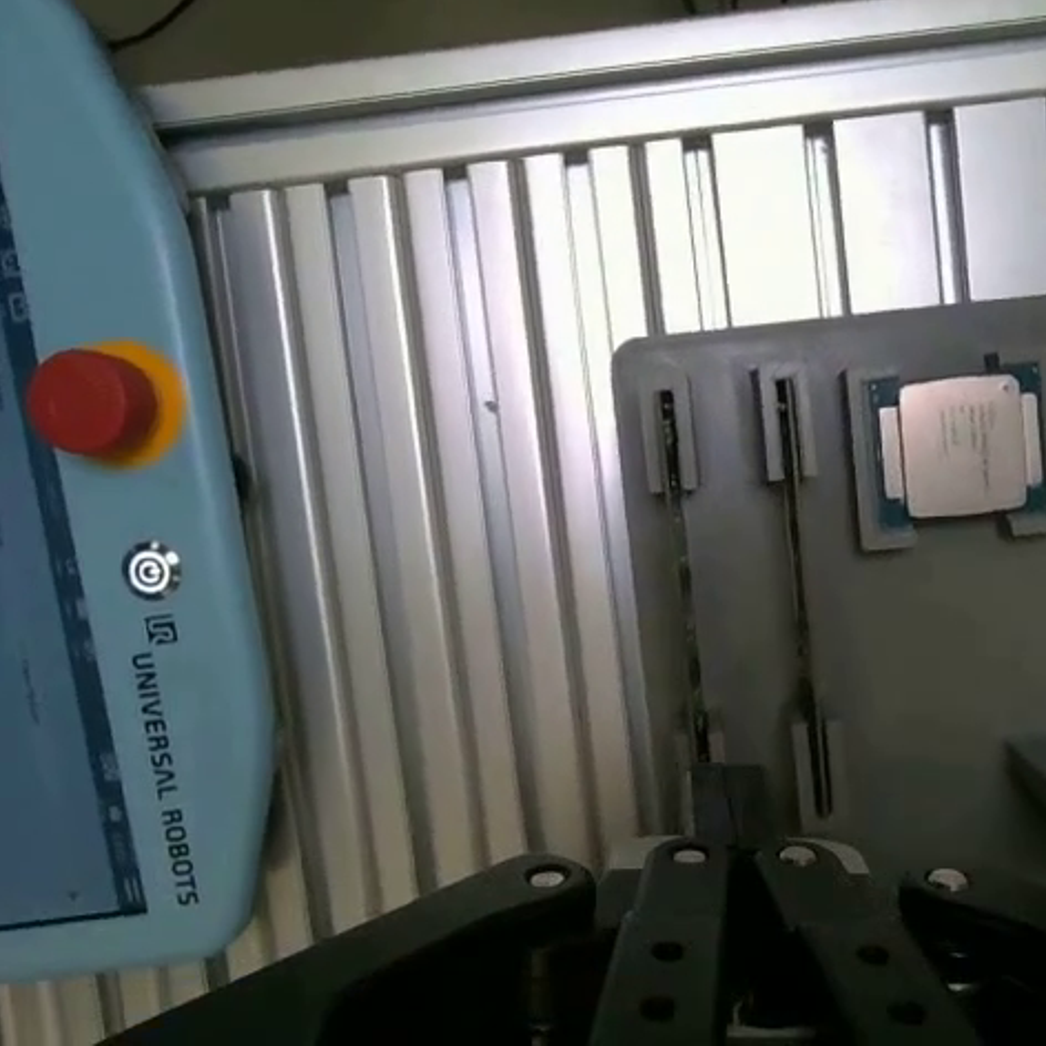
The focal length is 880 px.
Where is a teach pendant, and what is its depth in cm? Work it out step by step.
Location: (80, 650)
Endpoints: (110, 69), (110, 969)
Size in the image = 969 - 69 = 900 px
Real size: about 27.3 cm
Distance = focal length * real size / size in the image = 880 * 27.3 / 900 = 26.7 cm
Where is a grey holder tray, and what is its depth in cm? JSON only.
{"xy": [945, 692], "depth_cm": 28.8}
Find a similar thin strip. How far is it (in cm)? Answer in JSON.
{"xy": [794, 583], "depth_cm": 28.4}
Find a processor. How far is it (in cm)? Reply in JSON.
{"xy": [965, 448], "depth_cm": 27.0}
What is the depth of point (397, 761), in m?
0.30
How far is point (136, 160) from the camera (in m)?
0.25
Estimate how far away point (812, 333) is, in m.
0.28
